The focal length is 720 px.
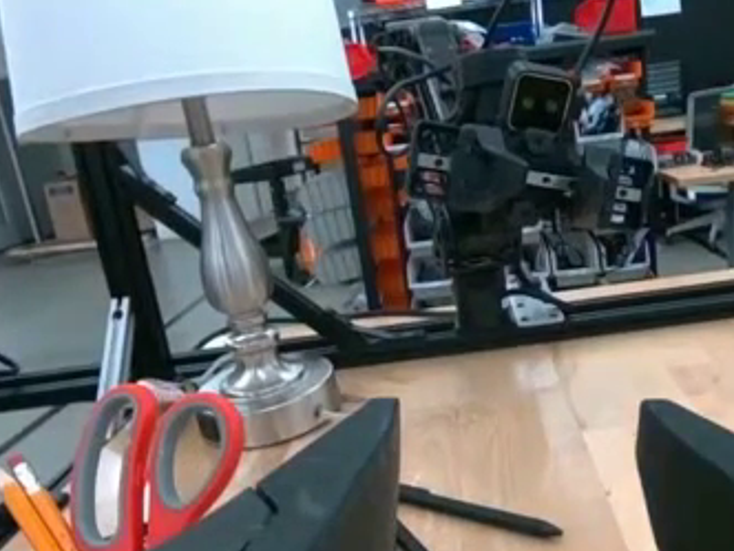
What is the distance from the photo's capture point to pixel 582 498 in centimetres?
43.7

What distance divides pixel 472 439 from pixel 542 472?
79 millimetres

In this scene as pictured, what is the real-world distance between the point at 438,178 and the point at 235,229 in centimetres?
18.8

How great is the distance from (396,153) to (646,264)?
887 millimetres

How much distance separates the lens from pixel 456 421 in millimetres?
582

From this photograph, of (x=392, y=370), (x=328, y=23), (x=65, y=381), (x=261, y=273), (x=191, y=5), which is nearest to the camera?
(x=191, y=5)

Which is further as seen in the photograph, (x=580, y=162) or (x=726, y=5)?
(x=726, y=5)

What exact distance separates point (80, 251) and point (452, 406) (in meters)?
5.39

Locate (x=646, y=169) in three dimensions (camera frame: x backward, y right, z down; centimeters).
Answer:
(-52.0, 21.0, -8.0)

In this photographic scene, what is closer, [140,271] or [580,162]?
[580,162]

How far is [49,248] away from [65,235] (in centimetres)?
14.9

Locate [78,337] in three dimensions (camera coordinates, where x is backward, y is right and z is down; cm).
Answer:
(-344.6, -130.8, 28.8)

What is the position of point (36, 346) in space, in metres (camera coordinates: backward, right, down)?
(-3.395, -1.471, 0.323)

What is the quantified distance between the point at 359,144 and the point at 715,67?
2.18 metres

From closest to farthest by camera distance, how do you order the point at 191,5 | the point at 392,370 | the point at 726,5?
1. the point at 191,5
2. the point at 392,370
3. the point at 726,5

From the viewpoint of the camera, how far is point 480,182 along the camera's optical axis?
491 millimetres

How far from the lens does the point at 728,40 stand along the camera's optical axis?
11.570ft

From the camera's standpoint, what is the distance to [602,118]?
82.75 inches

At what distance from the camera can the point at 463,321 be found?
2.437 feet

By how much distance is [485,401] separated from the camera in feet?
2.00

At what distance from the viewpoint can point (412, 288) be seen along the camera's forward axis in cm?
245.2

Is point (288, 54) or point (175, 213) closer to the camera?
point (288, 54)

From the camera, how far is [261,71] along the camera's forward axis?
1.593 feet
